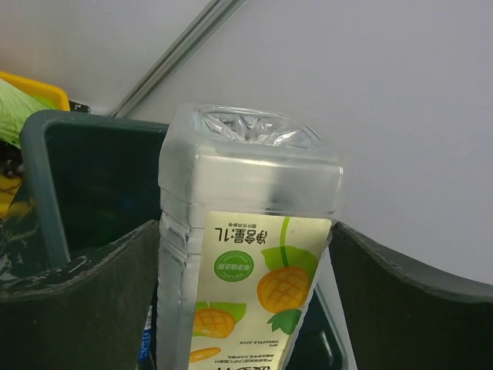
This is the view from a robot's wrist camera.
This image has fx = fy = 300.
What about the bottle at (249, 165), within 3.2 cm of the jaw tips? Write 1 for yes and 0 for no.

0

